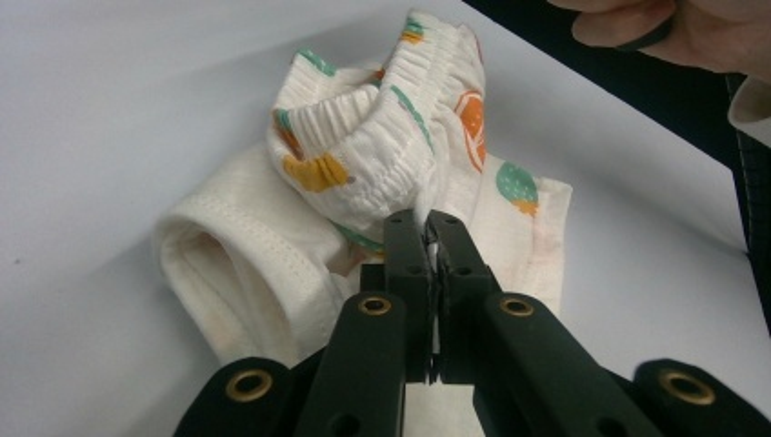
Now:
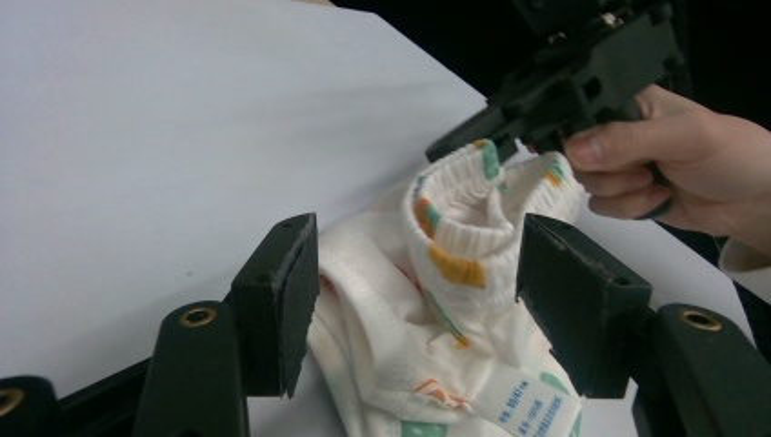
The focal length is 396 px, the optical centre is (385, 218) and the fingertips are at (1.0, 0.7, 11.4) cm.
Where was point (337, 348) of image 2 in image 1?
[237, 323]
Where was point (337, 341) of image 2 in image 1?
[236, 314]
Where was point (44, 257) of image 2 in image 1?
out of view
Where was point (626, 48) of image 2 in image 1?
out of view
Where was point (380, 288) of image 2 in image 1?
[290, 233]
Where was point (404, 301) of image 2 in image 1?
[323, 242]
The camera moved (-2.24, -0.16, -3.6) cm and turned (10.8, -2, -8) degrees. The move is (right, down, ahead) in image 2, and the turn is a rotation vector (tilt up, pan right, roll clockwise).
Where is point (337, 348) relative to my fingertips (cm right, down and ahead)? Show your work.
In image 1: (237, 323)
Lens distortion: small
Without the rotation = (237, 323) rotated by (-10.8, 2, 8) degrees = (224, 383)
Parallax in x = 224 - 337 = -113 px
Pixels from centre = 224 - 385 = -161 px
Depth = (focal length · move right - pixels from centre · move ahead) / parallax = (396 · (-2.24) - (-161) · (-3.6)) / (-113) = (-887.04 - 579.6) / (-113) = -1466.64 / (-113) = 13.0 cm
Right of the camera = (x - centre x) · depth / focal length = (337 - 385) · 13.0 / 396 = -1.6 cm
Down from the camera = (y - centre y) · depth / focal length = (348 - 218) · 13.0 / 396 = 4.3 cm
From the fingertips = (right, down, depth) - fingertips = (-1.6, 4.3, 13.0) - (1.0, 0.7, 11.4) = (-2.6, 3.6, 1.6) cm
Would the fingertips close on that exact spot? no
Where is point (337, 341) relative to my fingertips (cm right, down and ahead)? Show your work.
In image 1: (236, 314)
Lens distortion: small
Without the rotation = (236, 314) rotated by (-10.8, 2, 8) degrees = (225, 373)
Parallax in x = 225 - 337 = -112 px
Pixels from centre = 225 - 385 = -160 px
Depth = (focal length · move right - pixels from centre · move ahead) / parallax = (396 · (-2.24) - (-160) · (-3.6)) / (-112) = (-887.04 - 576) / (-112) = -1463.04 / (-112) = 13.1 cm
Right of the camera = (x - centre x) · depth / focal length = (337 - 385) · 13.1 / 396 = -1.6 cm
Down from the camera = (y - centre y) · depth / focal length = (341 - 218) · 13.1 / 396 = 4.1 cm
From the fingertips = (right, down, depth) - fingertips = (-1.6, 4.1, 13.1) - (1.0, 0.7, 11.4) = (-2.6, 3.4, 1.7) cm
Would the fingertips close on that exact spot? no
